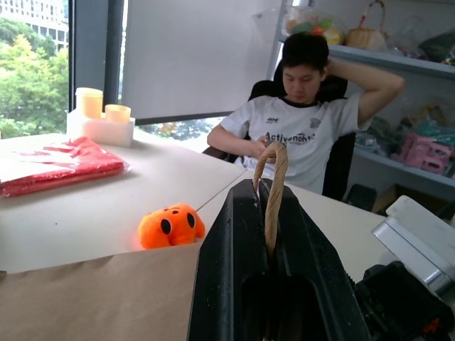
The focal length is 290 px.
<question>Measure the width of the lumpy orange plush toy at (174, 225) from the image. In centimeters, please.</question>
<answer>5.3 cm</answer>
